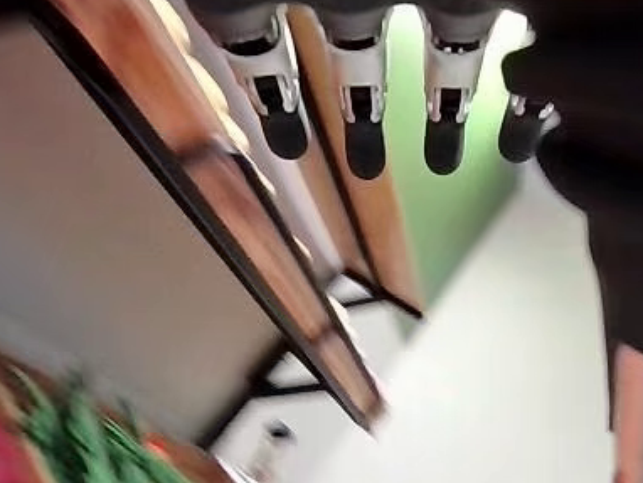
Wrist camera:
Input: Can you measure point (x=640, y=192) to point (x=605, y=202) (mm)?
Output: 4 millimetres
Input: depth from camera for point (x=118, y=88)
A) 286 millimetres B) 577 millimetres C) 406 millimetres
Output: C
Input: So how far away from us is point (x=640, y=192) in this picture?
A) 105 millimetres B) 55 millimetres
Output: B
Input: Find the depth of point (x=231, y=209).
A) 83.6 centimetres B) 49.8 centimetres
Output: B
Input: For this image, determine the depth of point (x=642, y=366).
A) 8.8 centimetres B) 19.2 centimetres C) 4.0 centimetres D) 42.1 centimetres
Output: A
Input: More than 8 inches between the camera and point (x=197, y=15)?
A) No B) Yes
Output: A
